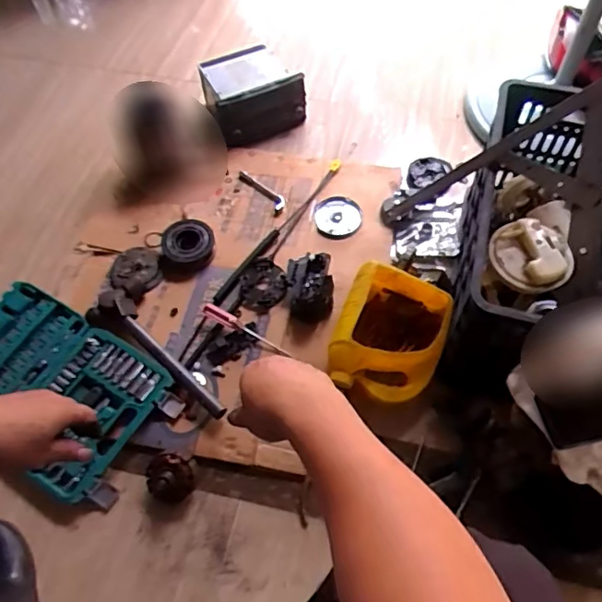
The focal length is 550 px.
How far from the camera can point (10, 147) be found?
3.929 feet

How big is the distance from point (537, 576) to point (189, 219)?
0.863m

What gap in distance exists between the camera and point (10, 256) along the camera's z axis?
42.38 inches

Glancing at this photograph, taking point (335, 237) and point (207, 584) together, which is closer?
point (207, 584)

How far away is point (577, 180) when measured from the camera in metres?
0.825

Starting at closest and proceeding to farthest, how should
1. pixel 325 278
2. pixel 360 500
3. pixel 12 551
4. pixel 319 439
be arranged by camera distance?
pixel 360 500, pixel 319 439, pixel 12 551, pixel 325 278

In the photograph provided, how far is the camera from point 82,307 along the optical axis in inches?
40.78

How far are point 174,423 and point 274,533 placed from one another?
0.237 meters

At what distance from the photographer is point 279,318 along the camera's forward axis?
1.015 m

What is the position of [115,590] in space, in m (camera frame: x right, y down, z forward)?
(-0.269, 0.421, 0.821)

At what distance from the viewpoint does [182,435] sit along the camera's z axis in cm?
91.8

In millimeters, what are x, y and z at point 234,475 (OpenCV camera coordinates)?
(-106, 280, 897)

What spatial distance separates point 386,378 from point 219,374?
0.944ft

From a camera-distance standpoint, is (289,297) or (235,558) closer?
(235,558)

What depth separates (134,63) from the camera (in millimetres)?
1304

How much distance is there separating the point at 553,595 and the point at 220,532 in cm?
56.4

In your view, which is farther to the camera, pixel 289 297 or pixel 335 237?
pixel 335 237

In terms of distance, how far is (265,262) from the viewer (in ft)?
3.461

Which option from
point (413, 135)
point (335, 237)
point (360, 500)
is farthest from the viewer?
point (413, 135)

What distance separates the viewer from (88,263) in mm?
1059

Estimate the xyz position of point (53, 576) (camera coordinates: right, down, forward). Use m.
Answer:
(-0.363, 0.403, 0.827)

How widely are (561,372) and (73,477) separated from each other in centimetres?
74.5

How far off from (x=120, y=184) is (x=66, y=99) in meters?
0.250
